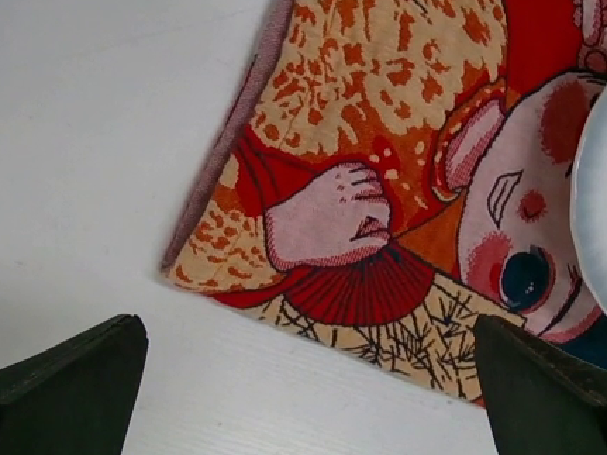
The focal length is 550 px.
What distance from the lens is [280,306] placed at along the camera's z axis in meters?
0.300

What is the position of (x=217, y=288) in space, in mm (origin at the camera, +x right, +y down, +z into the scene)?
(-44, 32, 287)

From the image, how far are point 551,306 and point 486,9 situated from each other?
0.611ft

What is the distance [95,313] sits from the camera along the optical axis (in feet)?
0.941

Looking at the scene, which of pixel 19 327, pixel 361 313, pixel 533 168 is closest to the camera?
pixel 19 327

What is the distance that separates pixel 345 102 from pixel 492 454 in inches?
9.67

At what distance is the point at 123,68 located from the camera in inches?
11.15

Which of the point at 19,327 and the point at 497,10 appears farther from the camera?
the point at 497,10

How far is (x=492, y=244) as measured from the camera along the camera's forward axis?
13.07 inches

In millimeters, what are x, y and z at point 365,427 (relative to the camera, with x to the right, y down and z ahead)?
(38, 122, 327)

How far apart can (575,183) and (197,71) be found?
0.214 m

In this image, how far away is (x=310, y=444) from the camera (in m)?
0.319

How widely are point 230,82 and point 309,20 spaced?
0.171ft

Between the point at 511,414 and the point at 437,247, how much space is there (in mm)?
209

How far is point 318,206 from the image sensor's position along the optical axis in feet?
0.987

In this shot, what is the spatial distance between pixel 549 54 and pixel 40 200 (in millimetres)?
299

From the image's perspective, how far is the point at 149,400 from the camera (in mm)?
296

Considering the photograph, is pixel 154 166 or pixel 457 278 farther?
pixel 457 278

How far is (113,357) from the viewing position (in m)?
0.129

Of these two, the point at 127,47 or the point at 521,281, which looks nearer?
the point at 127,47

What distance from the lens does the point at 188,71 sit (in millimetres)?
290

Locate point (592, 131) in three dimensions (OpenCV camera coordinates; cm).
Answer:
(16.2, -5.4, 30.5)

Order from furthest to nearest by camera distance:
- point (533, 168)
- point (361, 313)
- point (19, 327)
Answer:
point (533, 168)
point (361, 313)
point (19, 327)
